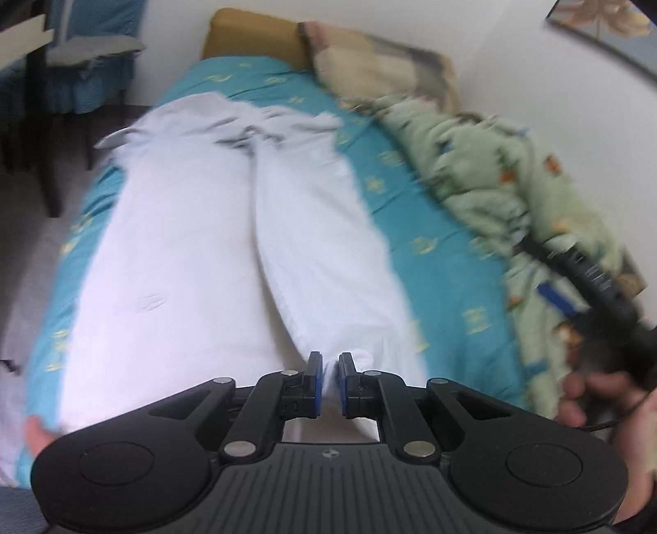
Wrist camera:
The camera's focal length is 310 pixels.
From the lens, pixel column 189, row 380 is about 0.239 metres away.
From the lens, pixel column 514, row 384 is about 0.423 metres away.
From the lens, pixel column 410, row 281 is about 0.447 metres away.
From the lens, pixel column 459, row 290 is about 0.506 metres away.
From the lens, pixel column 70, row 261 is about 0.257 metres away.
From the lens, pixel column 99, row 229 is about 0.292 metres away.
